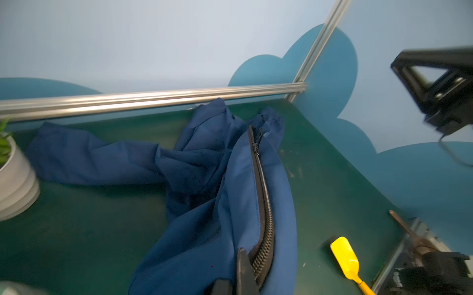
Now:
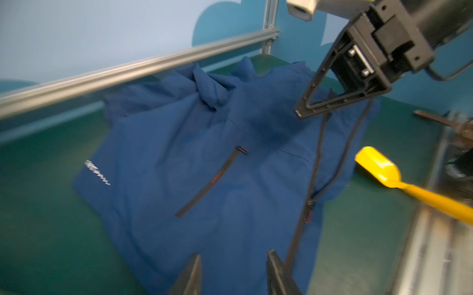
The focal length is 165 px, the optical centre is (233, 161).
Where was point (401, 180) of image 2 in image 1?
[358, 274]
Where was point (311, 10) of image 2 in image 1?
moved
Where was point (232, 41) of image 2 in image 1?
[264, 88]
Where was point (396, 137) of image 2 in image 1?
[367, 231]
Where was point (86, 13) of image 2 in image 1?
[153, 47]
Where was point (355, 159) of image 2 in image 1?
[330, 246]
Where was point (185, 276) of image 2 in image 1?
on the gripper
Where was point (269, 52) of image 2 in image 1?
[291, 100]
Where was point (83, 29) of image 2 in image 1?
[146, 57]
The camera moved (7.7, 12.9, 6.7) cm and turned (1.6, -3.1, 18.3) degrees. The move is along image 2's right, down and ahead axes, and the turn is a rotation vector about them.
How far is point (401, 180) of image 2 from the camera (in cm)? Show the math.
Match in image 1: (358, 274)
Lens distortion: small, but non-square pixels can throw off triangulation
Depth by eye ≈ 34.1 cm
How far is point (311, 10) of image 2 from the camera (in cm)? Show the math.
Match in image 1: it moved, so can't triangulate
Depth by eye ≈ 17.6 cm
